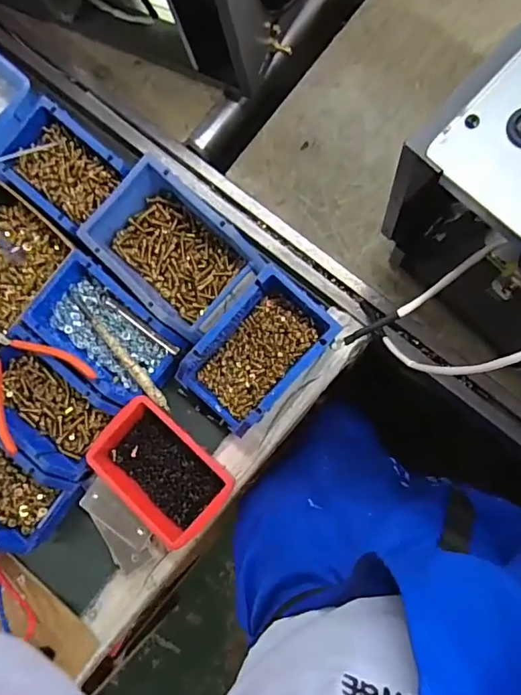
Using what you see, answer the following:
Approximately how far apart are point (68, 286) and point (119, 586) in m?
0.354

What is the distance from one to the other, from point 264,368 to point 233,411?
0.190ft

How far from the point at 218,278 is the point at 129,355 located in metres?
0.134

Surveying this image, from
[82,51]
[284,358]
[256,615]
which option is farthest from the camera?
[82,51]

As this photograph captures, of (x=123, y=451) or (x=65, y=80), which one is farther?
(x=65, y=80)

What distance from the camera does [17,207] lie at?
2.026 feet

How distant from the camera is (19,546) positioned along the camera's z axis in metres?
0.553

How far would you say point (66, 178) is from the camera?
602 millimetres

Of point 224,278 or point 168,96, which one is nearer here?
point 224,278

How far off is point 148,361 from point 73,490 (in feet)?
0.553

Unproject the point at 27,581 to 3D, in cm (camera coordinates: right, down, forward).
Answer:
(-27.9, 28.0, 58.7)

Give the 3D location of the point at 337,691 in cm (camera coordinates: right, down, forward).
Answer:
(3.1, 13.7, 19.4)

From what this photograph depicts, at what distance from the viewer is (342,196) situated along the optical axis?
61.9 centimetres

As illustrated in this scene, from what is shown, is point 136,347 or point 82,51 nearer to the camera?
point 136,347

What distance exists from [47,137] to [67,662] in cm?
61.9

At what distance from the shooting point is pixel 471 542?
0.406 metres

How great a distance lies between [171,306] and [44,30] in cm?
45.8

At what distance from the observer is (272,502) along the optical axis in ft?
1.688

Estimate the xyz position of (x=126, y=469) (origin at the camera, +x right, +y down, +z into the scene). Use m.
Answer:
(-0.154, 0.140, 0.570)

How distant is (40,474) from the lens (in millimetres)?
530

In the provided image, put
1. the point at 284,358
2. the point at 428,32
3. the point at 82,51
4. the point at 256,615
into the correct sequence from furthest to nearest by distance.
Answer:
the point at 82,51 → the point at 428,32 → the point at 284,358 → the point at 256,615

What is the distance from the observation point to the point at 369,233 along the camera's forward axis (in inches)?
23.95

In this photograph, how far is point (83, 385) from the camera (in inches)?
21.02
